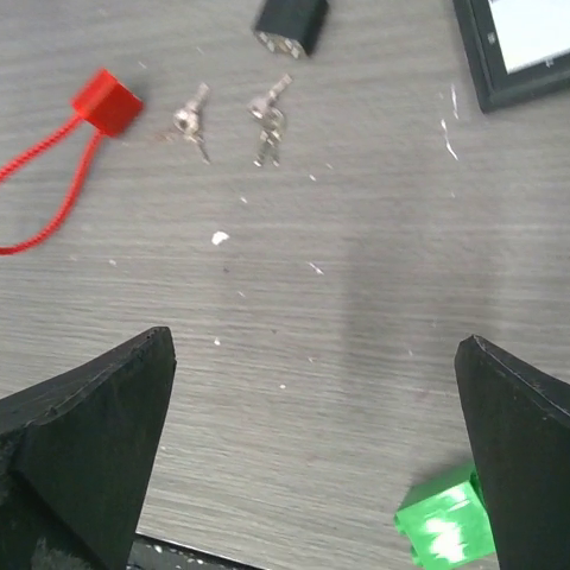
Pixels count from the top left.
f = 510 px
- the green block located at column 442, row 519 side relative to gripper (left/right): right
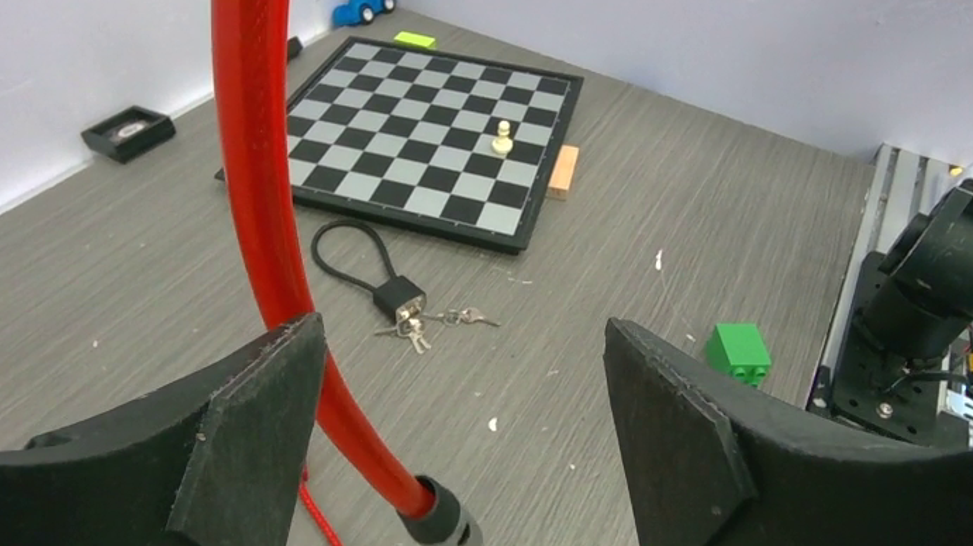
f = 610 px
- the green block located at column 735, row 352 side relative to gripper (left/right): right
